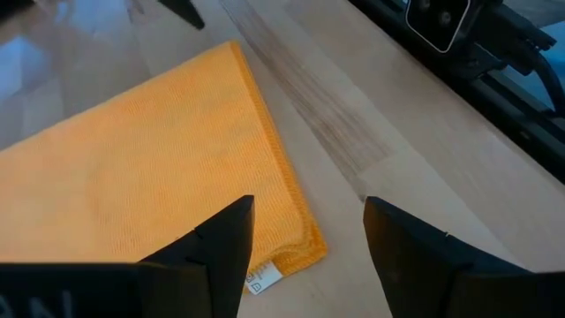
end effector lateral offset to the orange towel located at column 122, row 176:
6 in to the left
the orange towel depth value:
9 in
